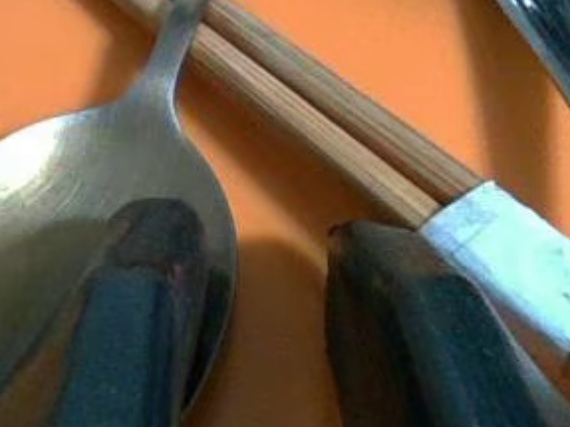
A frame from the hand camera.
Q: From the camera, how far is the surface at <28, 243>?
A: 0.105 m
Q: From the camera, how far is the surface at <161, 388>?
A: 0.065 m
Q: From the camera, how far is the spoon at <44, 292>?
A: 0.103 m
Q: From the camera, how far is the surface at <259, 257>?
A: 0.109 m
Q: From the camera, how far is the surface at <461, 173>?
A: 0.106 m
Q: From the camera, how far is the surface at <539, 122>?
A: 0.125 m
